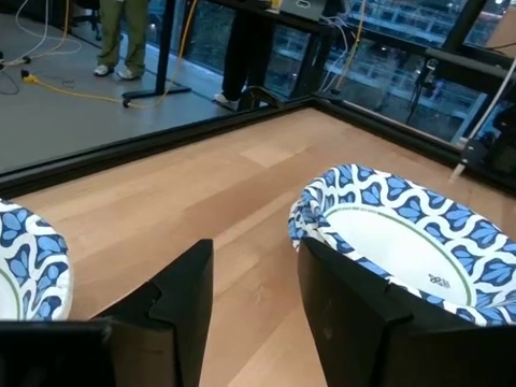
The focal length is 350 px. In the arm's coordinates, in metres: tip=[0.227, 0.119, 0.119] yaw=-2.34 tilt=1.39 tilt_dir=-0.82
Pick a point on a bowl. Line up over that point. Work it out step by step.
Bowl: at (418, 253)
Where the gripper would land: below the image
Offset right in the image ≈ 0.198 m
Offset up in the image ≈ 0.162 m
Image right, in the arm's axes = (cos(yaw), sin(yaw)) = (cos(-2.34), sin(-2.34)) = (-0.696, -0.718)
Image up, in the arm's axes = (-sin(yaw), cos(yaw)) = (0.718, -0.696)
Move = offset right × image right + offset up × image up = 0.198 × (-0.696, -0.718) + 0.162 × (0.718, -0.696) = (-0.021, -0.255) m
New position = tip + move = (0.227, 0.119) + (-0.021, -0.255) = (0.206, -0.136) m
Length of the move = √((-0.021)² + (-0.255)²) = 0.256 m
Lined up before moving (within 0.02 m)? 0.256 ≥ 0.02, so no
